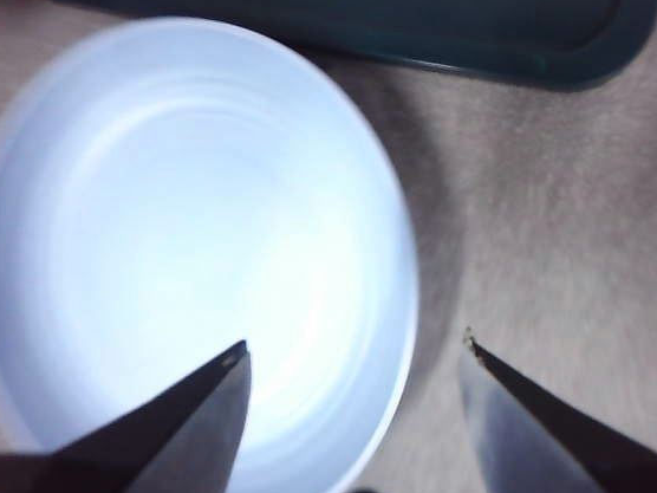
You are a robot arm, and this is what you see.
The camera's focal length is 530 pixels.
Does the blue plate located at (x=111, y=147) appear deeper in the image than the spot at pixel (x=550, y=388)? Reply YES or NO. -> YES
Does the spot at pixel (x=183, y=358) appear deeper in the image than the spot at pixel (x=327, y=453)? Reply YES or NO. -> YES
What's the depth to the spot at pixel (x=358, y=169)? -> The depth is 7.8 inches.
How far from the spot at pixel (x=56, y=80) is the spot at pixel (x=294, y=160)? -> About 3.8 inches apart.
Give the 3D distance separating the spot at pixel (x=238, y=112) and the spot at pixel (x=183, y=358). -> About 4.2 inches, straight-line.
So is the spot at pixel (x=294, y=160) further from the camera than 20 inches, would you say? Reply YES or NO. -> NO
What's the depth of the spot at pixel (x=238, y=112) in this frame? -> Roughly 8.5 inches.
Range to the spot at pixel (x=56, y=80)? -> That's 8.4 inches.
